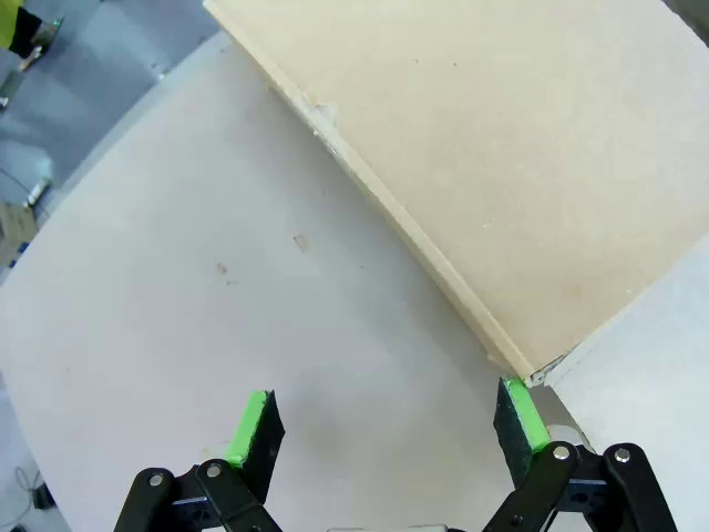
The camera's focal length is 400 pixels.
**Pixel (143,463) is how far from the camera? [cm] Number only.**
26.3

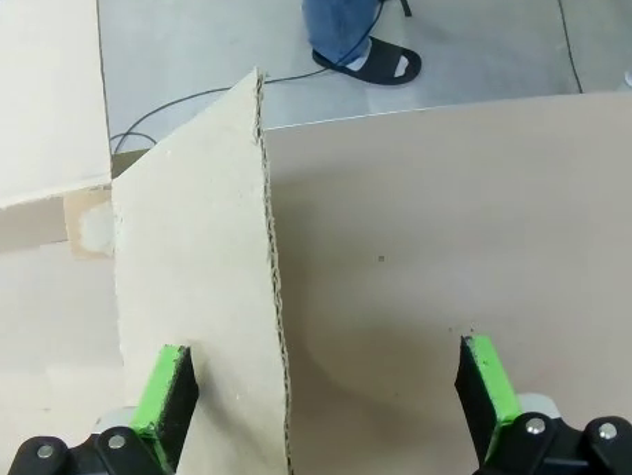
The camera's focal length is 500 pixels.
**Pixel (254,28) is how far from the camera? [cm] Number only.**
131.8

